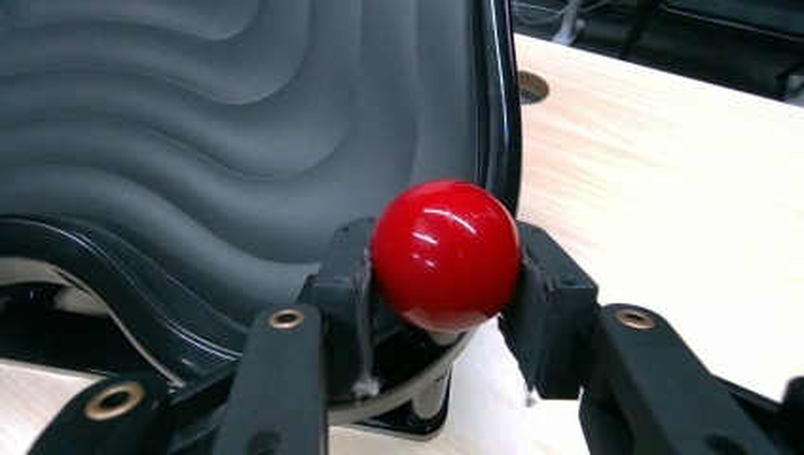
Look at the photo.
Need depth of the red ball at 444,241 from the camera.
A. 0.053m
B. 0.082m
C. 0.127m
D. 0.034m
B
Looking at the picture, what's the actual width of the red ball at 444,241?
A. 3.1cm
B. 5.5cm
A
